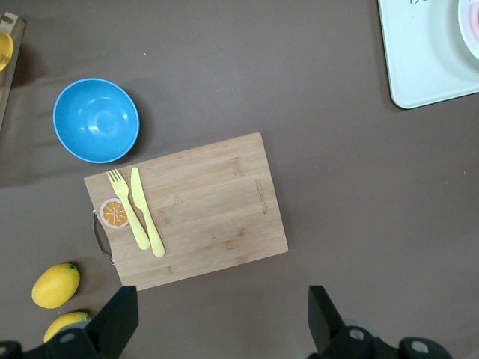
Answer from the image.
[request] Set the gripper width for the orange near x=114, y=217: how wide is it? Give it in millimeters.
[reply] 45 mm
